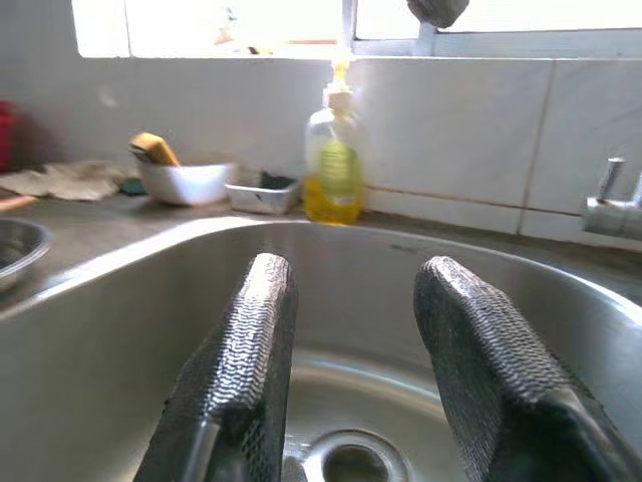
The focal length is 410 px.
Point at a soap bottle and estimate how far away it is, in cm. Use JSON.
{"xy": [335, 136], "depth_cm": 46.9}
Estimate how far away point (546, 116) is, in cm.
43.1
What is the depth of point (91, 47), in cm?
70.9
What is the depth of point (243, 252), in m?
0.482
